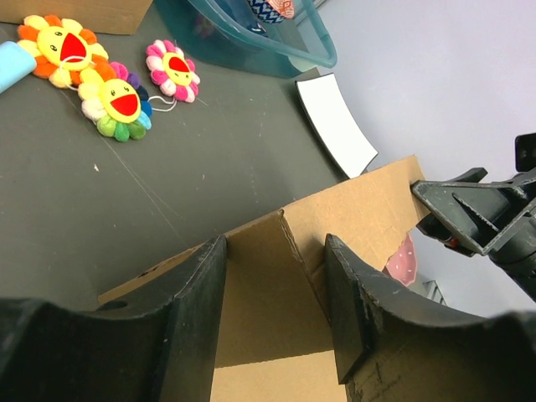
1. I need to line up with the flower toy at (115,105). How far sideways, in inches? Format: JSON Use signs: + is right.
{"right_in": -5.5}
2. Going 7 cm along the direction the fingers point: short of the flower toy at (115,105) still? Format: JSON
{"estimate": true}
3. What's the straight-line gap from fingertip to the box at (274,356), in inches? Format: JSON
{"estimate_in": 2.0}
